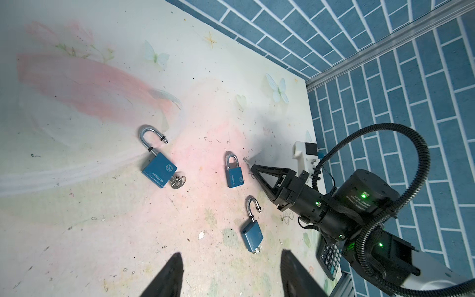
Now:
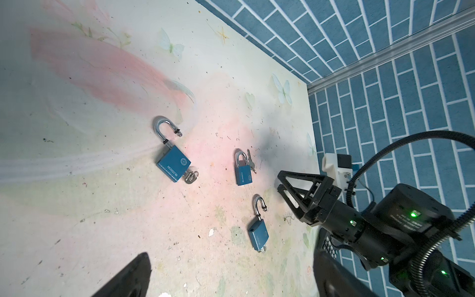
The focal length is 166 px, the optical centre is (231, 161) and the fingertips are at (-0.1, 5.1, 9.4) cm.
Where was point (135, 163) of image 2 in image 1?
[120, 171]
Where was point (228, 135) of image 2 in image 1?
[217, 139]
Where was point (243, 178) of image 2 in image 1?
[233, 181]
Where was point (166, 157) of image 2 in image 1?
[151, 164]
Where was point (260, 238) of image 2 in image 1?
[253, 239]
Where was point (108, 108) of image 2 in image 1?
[92, 121]
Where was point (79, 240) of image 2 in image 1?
[67, 247]
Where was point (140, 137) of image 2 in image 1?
[125, 146]
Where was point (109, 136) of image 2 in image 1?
[94, 148]
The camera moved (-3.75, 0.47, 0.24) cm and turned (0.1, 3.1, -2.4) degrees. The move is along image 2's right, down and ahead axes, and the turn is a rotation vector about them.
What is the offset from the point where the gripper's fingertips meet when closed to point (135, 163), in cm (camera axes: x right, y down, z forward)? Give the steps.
In image 1: (120, 171)
Lens distortion: small
With the camera's turn undone = (120, 171) rotated by (-0.1, -3.1, 2.4) degrees = (106, 167)
Disparity in x = 106 - 135 = -29 px
Pixels from centre = 106 - 231 = -125 px
Depth = (focal length * move right - pixels from centre * move ahead) / disparity = (166 * (-3.75) - (-125) * 0.24) / (-29) = (-622.5 - (-30)) / (-29) = -592.5 / (-29) = 20.4 cm
Right of the camera = (x - centre x) * depth / focal length = (135 - 231) * 20.4 / 166 = -11.8 cm
Down from the camera = (y - centre y) * depth / focal length = (163 - 161) * 20.4 / 166 = 0.2 cm
Offset = (right, down, depth) - fingertips = (-11.8, 0.2, 20.4) - (-0.1, 5.1, 9.4) = (-11.7, -4.9, 11.0) cm
Between the fingers? no
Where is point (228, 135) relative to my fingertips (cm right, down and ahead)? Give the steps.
In image 1: (217, 139)
Lens distortion: small
With the camera's turn undone = (217, 139) rotated by (-0.1, -3.1, 2.4) degrees = (209, 138)
Disparity in x = 209 - 228 = -19 px
Pixels from centre = 209 - 231 = -22 px
Depth = (focal length * move right - pixels from centre * move ahead) / disparity = (166 * (-3.75) - (-22) * 0.24) / (-19) = (-622.5 - (-5.28)) / (-19) = -617.22 / (-19) = 32.5 cm
Right of the camera ≈ -0.6 cm
Down from the camera ≈ -4.8 cm
Offset = (right, down, depth) - fingertips = (-0.6, -4.8, 32.5) - (-0.1, 5.1, 9.4) = (-0.5, -9.9, 23.1) cm
Between the fingers? no
